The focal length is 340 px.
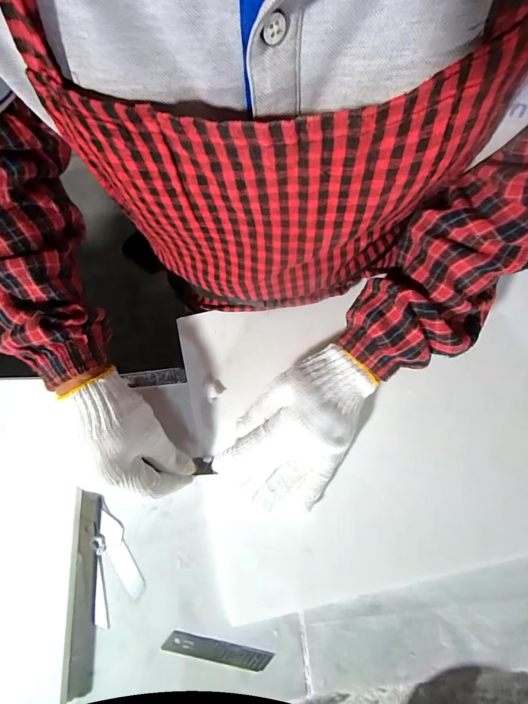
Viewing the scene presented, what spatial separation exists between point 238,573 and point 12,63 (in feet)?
1.317

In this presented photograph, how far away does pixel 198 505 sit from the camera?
13.32 inches

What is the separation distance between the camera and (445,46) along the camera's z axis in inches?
5.09

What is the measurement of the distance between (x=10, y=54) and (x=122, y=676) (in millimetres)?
474

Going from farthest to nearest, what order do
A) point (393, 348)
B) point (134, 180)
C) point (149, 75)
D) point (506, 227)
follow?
point (393, 348)
point (506, 227)
point (134, 180)
point (149, 75)

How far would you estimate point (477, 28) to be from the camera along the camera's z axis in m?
0.125

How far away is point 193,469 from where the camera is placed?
1.081 ft

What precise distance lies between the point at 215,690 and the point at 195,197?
422 mm

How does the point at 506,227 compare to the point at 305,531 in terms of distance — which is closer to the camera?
the point at 506,227

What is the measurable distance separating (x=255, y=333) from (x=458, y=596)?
324 millimetres

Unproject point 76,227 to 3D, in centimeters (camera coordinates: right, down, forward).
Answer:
(-17.2, -11.4, 30.9)

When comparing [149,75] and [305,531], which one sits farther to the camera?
[305,531]

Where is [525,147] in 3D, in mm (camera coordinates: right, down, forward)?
(161, -126, 208)

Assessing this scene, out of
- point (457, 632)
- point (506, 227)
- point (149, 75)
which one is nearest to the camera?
point (149, 75)

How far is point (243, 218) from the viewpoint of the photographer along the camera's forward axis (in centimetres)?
20.5

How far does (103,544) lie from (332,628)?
238 mm

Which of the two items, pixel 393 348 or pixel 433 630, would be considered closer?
pixel 393 348

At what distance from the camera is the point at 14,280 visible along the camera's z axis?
0.859 feet

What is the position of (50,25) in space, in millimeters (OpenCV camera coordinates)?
(-88, -135, 140)

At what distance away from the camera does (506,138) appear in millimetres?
181

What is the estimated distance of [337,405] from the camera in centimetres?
29.9

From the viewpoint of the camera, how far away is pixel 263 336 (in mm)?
360

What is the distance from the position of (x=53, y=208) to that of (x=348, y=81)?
25.0cm
